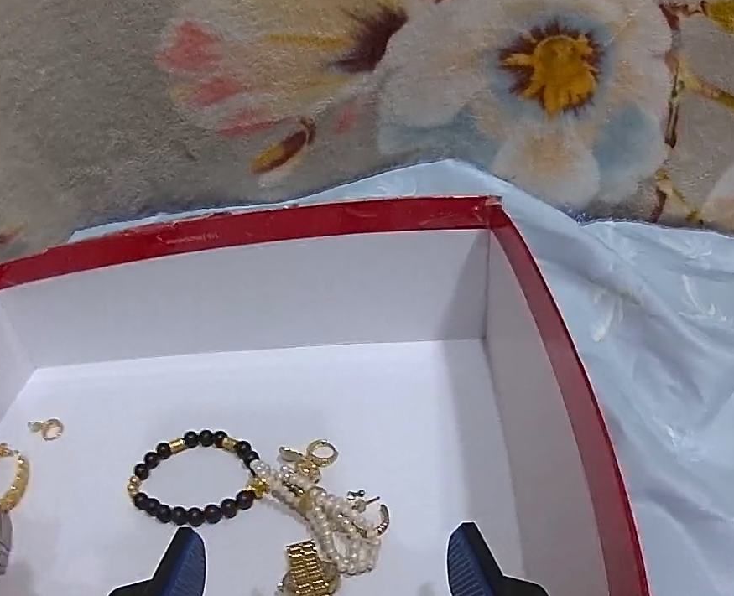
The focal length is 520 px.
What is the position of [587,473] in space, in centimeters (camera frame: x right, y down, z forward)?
(6.1, 4.5, 12.7)

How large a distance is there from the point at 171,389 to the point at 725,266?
0.399 m

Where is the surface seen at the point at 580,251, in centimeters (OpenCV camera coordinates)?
(13.1, -3.3, 30.3)

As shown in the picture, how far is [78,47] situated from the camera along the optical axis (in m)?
0.297

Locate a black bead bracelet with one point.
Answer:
(198, 476)

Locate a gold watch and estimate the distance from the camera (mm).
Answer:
[314,588], 171 mm

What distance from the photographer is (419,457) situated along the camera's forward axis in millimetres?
232

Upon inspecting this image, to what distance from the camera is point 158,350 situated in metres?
0.312

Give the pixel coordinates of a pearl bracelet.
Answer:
(331, 508)

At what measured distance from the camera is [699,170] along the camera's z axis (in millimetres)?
349

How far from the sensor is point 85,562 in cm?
19.0

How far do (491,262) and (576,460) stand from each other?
0.148m

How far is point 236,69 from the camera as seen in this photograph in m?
0.320

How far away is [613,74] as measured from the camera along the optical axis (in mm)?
309

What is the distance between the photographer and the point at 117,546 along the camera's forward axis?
19.7 centimetres

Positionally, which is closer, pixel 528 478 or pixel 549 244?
pixel 528 478

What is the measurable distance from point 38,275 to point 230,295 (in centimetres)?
13.3

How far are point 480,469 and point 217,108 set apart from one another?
28.7cm

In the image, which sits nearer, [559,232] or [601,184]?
[559,232]
